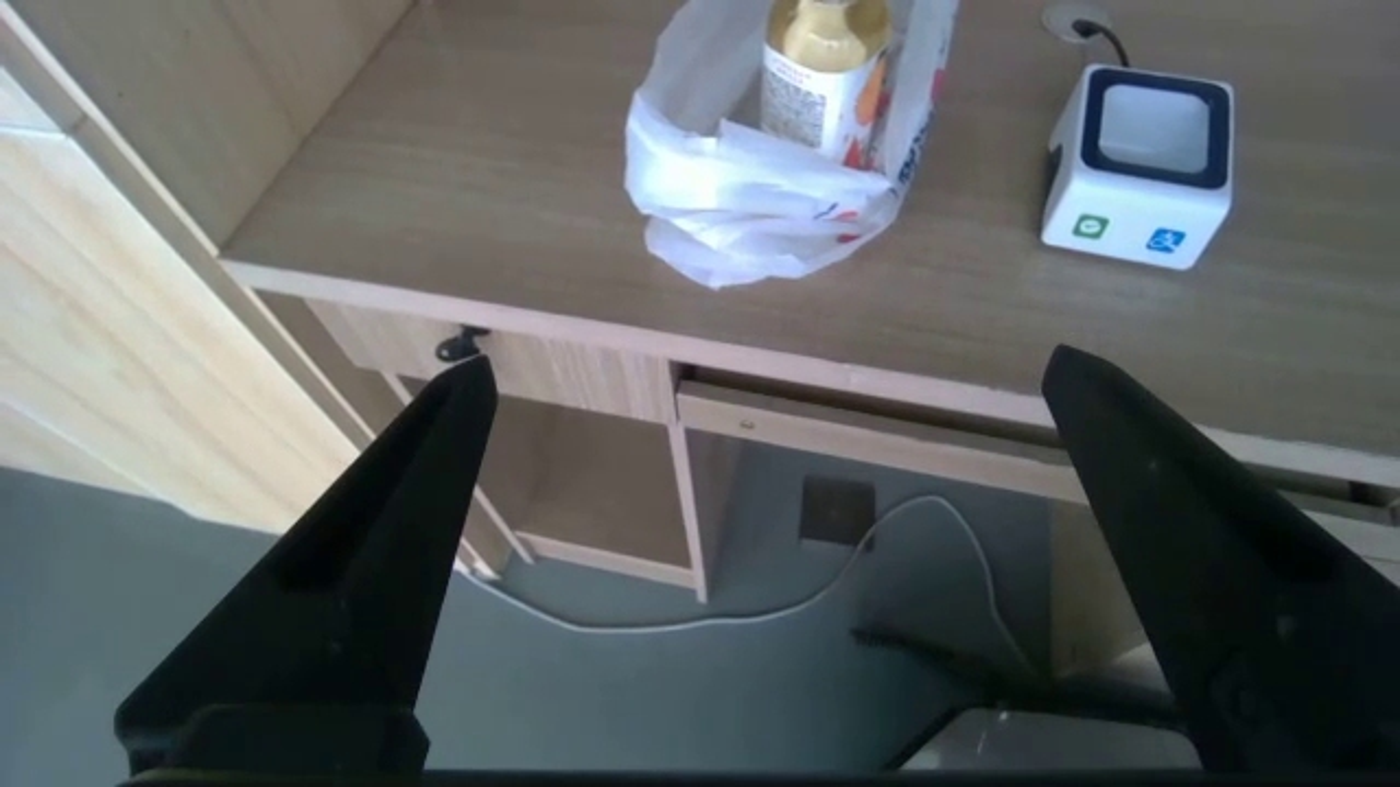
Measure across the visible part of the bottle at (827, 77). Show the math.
Actual span: about 7.1 cm
Endpoints: (764, 68), (883, 86)
Apparent span = sqrt((883 - 764)^2 + (86 - 68)^2) = 120 px
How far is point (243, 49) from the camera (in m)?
0.50
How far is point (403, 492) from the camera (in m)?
0.10
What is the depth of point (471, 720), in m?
1.03
